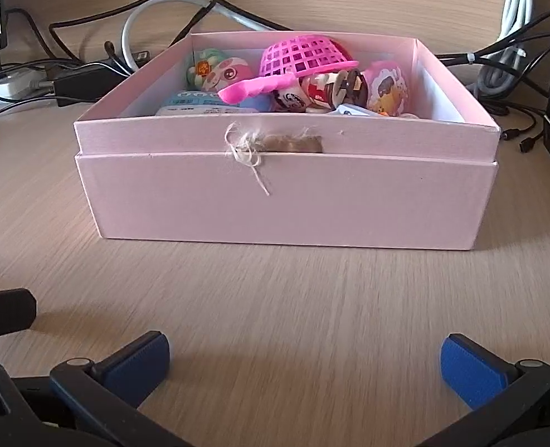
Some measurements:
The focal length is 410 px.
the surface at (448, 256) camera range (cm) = 19.2
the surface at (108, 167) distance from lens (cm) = 18.5
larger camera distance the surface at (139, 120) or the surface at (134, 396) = surface at (139, 120)
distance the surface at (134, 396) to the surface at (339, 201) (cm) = 11.9
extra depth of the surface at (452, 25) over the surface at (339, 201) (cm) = 16.7
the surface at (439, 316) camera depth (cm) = 16.2
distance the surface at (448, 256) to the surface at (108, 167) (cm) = 17.0
